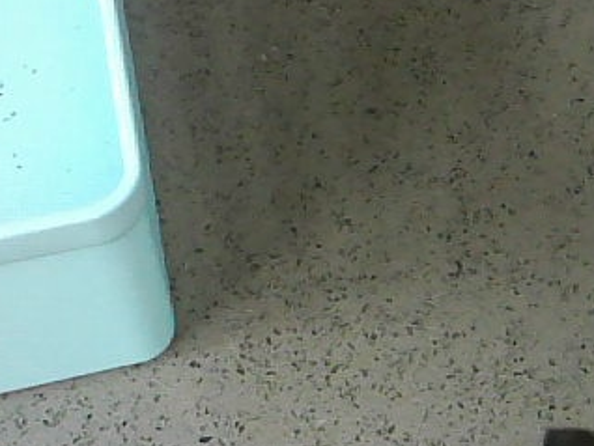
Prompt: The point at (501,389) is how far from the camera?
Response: ~305 mm.

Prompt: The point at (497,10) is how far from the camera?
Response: ~402 mm.

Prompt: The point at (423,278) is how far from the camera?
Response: ~331 mm.

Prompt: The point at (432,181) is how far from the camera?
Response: ~355 mm.

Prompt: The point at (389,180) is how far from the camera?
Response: ~357 mm.

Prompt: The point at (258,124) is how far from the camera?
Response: ~377 mm.

